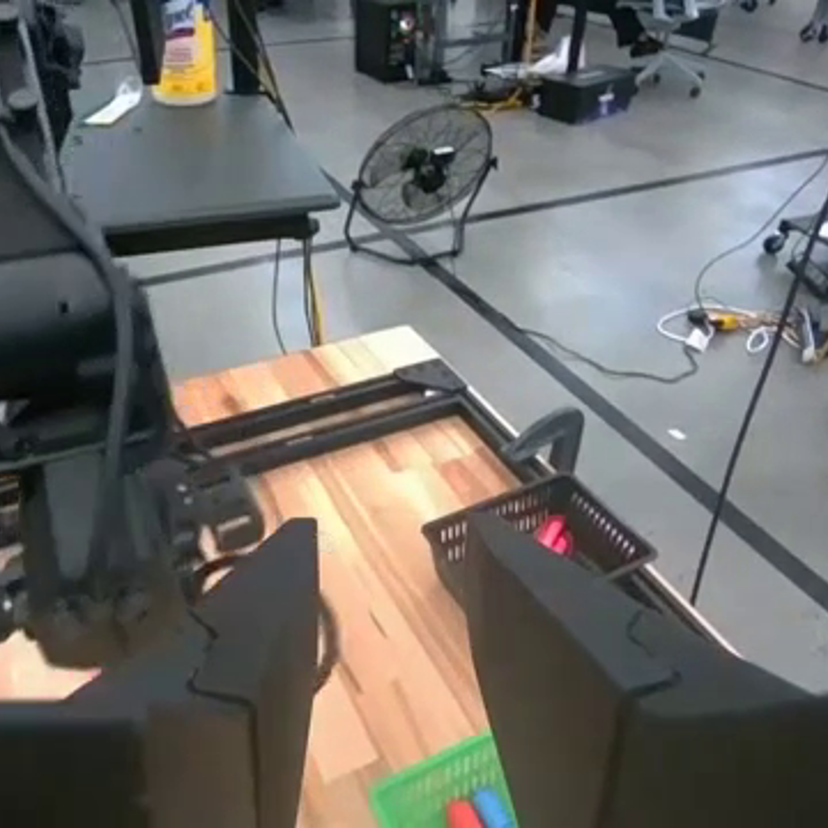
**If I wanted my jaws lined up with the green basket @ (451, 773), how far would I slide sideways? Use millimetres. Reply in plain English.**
To line the gripper up with the green basket @ (451, 773), it needs to move 69 millimetres to the right.

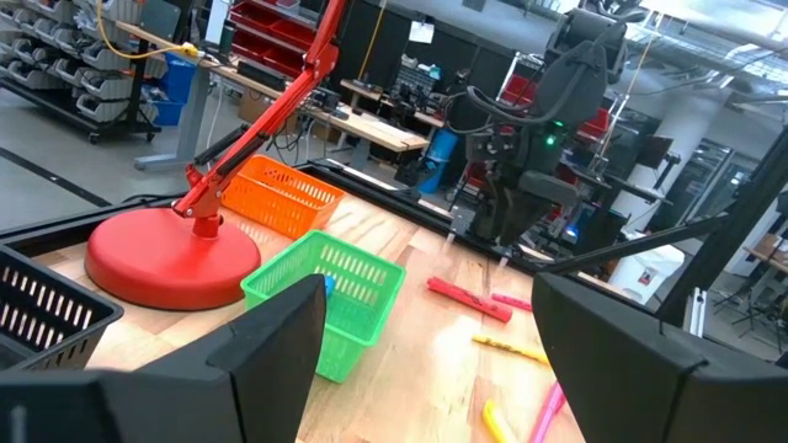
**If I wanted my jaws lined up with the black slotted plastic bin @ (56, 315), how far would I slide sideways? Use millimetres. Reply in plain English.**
To line the gripper up with the black slotted plastic bin @ (56, 315), it needs to move 226 millimetres to the left.

